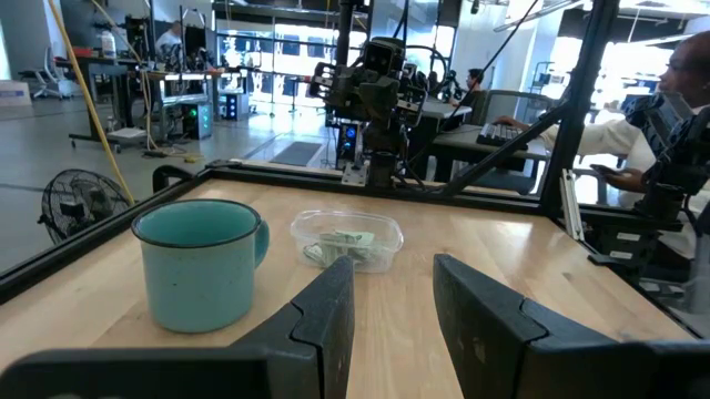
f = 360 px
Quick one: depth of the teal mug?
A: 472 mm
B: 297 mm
B
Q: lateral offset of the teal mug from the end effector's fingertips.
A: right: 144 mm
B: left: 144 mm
B
